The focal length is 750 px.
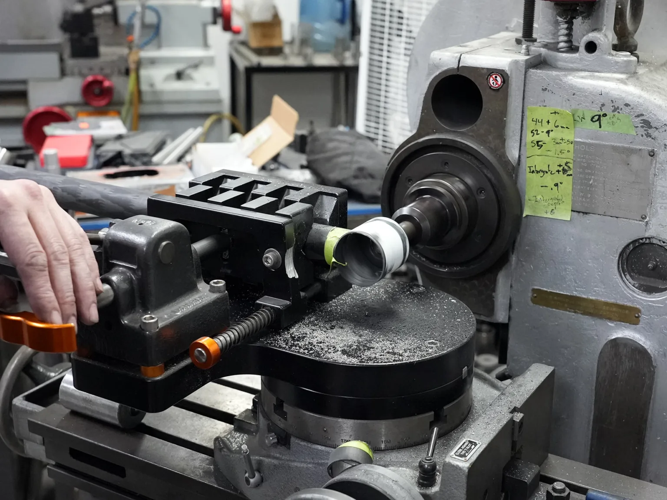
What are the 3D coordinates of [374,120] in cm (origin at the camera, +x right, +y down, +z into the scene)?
(13, -40, 232)

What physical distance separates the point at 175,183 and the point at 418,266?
924 millimetres

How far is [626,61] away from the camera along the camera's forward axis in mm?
1074

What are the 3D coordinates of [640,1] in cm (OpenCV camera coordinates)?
(48, -39, 117)

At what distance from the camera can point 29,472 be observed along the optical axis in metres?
1.32

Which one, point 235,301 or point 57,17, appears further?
point 57,17

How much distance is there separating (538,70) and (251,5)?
97.5 inches

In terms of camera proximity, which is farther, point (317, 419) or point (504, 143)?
point (504, 143)

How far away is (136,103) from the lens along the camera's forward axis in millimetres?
2822

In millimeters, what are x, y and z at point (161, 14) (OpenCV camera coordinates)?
(-677, -926, 2961)

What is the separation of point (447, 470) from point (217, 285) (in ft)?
1.08

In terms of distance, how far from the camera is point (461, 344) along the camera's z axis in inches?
35.0

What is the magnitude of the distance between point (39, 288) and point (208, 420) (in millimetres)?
390

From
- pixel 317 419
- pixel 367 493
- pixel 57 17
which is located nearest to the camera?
pixel 367 493

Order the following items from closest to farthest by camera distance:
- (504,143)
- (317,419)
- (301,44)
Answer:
(317,419) < (504,143) < (301,44)

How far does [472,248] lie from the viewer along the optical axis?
1.20 meters

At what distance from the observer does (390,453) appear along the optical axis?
2.87ft

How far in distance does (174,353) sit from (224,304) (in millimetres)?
86

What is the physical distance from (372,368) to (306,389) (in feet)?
0.28

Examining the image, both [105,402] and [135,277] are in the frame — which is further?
[105,402]

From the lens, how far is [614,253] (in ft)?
3.60

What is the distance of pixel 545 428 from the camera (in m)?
0.99

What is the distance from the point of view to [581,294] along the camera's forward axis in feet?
3.74
